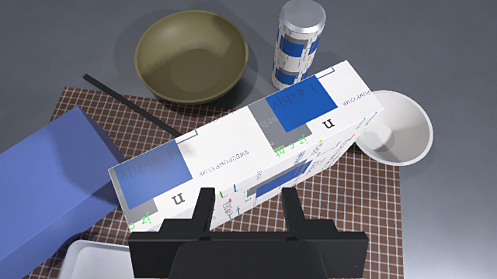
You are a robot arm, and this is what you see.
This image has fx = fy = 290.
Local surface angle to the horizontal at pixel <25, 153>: 0 degrees
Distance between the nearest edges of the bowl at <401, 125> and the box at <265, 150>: 3 cm
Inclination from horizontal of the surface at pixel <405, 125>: 53 degrees
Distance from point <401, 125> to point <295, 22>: 21 cm
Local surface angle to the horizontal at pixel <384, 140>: 0 degrees
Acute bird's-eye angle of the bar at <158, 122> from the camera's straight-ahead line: 58 degrees
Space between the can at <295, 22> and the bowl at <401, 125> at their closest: 8 cm
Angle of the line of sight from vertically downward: 22 degrees
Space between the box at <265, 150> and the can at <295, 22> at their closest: 7 cm
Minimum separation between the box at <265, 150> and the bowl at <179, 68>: 9 cm
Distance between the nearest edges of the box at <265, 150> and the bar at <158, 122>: 2 cm
